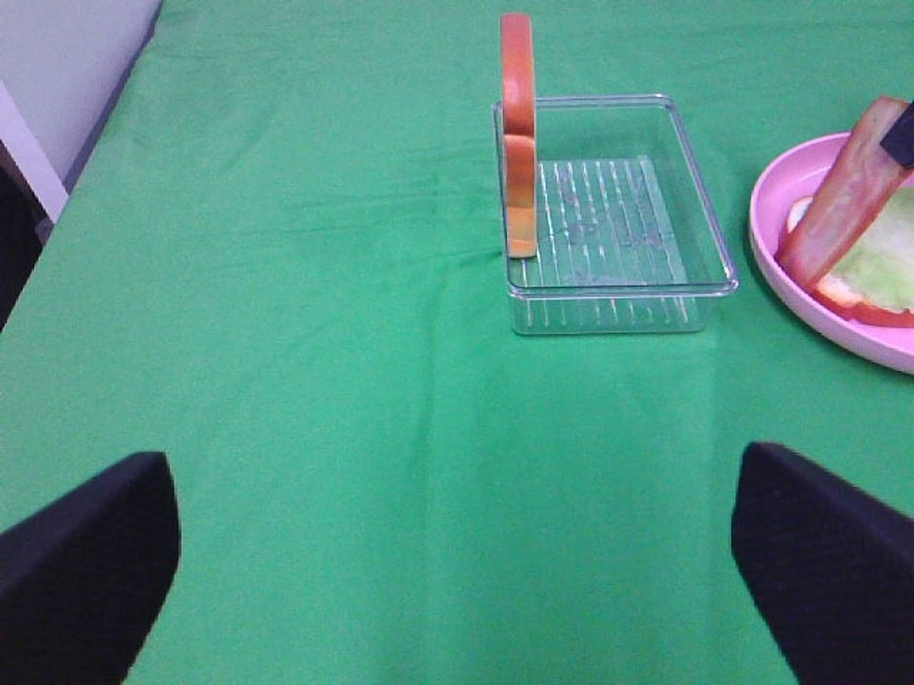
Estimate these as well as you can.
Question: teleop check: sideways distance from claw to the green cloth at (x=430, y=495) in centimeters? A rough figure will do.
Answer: left: 1

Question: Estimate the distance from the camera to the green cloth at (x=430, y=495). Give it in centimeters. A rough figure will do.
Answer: 38

